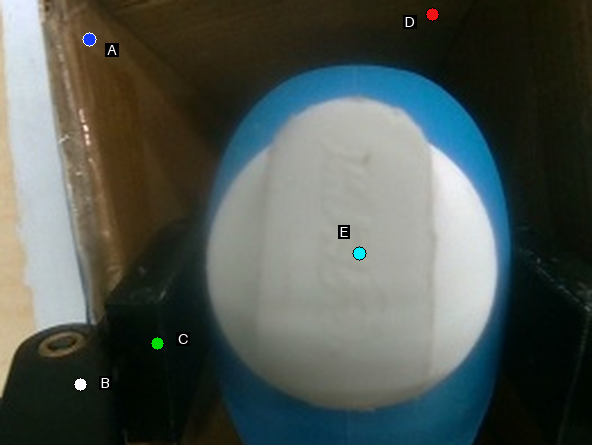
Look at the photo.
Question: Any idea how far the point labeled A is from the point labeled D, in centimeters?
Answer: 7.8

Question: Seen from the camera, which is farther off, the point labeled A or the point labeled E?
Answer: point labeled A

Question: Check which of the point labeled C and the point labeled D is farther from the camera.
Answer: point labeled D

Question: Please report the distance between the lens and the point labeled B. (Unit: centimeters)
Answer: 6.2

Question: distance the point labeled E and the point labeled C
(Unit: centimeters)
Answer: 3.2

